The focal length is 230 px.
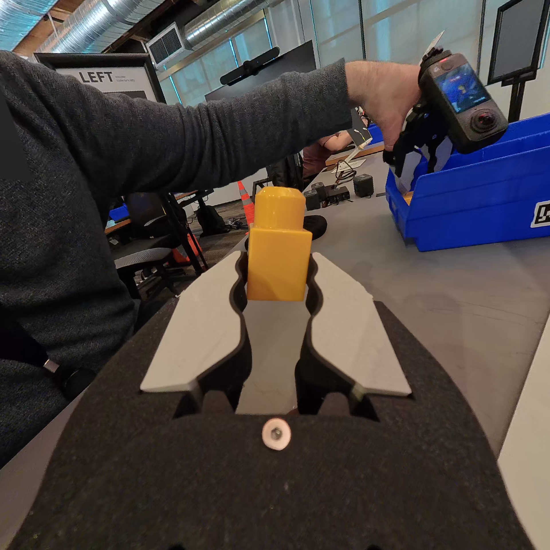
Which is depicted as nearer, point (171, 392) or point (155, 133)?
point (171, 392)

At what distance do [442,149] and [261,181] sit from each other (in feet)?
11.340

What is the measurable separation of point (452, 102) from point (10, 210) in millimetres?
482

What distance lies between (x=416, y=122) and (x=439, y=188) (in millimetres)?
108

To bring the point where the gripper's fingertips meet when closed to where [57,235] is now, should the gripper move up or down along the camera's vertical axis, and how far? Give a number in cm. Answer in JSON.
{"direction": "up", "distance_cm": 3.6}

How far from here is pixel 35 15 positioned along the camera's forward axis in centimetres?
247.7

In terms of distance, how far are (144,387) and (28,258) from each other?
30.2 centimetres

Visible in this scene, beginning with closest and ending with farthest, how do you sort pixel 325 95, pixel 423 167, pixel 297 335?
pixel 297 335 → pixel 325 95 → pixel 423 167

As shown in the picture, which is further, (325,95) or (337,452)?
(325,95)

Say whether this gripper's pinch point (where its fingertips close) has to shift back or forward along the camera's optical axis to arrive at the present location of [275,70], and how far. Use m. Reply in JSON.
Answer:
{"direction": "forward", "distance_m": 2.918}

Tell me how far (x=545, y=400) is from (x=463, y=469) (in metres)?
0.154

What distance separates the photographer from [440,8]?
10.696ft

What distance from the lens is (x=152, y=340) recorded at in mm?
74

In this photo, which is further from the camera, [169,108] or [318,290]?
[169,108]

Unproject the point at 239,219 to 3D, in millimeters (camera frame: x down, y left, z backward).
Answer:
(-967, 609, -4005)

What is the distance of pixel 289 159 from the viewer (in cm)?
211.5

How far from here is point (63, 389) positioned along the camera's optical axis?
0.264 meters

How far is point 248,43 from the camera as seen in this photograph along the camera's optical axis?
4129 millimetres

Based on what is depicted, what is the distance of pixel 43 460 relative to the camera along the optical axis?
20.6 centimetres

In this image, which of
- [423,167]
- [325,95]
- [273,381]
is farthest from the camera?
[423,167]

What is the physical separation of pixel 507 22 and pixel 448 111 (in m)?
1.637

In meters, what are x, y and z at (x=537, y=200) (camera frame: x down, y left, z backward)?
(-0.080, -0.282, -0.248)

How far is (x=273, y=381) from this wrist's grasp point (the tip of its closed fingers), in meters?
0.124

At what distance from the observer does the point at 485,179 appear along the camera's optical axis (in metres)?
0.247

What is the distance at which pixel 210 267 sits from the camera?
2.542 m

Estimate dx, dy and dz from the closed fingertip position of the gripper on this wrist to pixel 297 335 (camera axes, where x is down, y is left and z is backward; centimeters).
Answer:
(7.6, -2.4, -10.4)

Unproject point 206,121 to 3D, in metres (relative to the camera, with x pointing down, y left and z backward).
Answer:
(-0.238, 0.107, -0.357)
